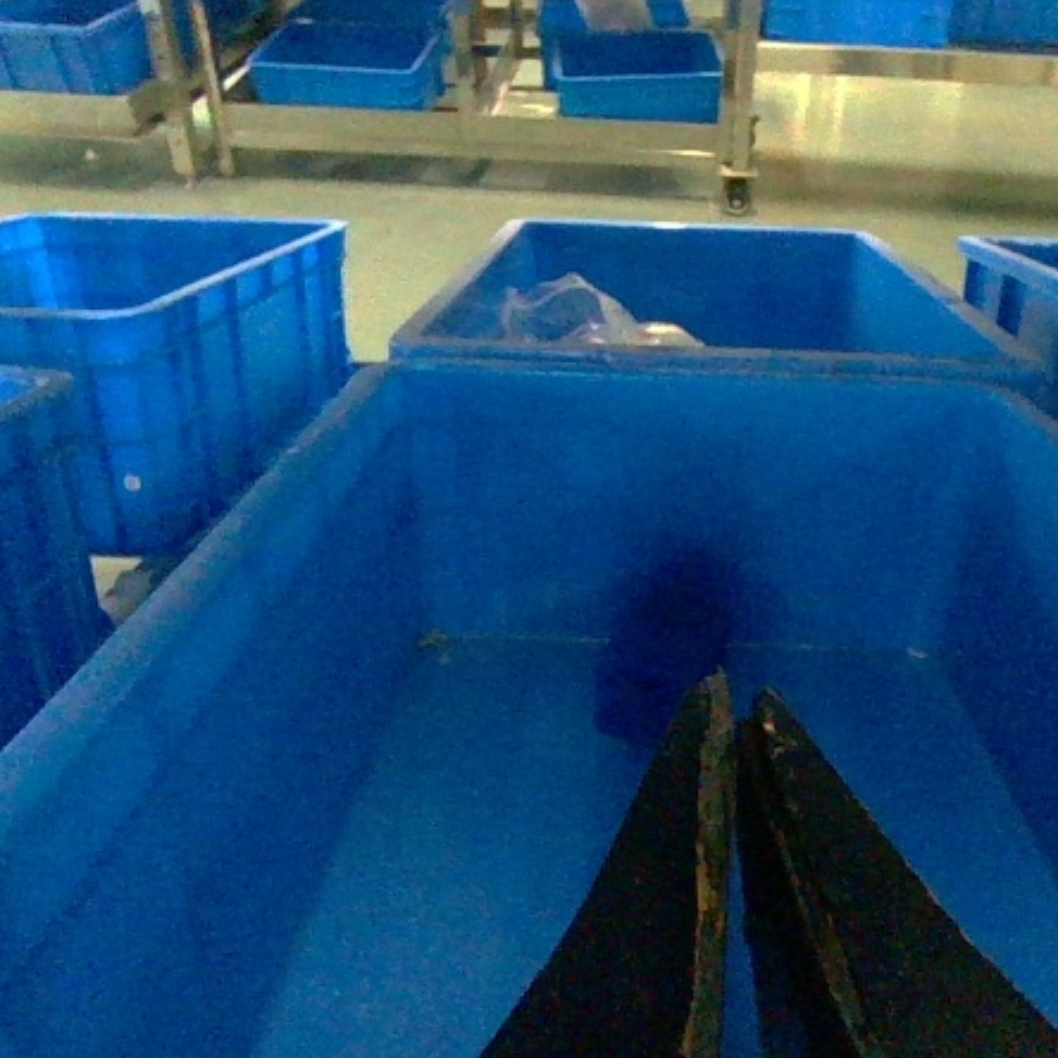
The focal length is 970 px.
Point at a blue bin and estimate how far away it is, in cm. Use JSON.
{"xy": [828, 308], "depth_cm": 92.0}
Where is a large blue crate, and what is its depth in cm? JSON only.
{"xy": [196, 330], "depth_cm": 63.1}
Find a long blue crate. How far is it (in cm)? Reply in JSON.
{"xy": [975, 677], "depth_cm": 46.7}
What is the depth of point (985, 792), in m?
0.428
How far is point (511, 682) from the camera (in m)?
0.498
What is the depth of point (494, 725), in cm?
46.7
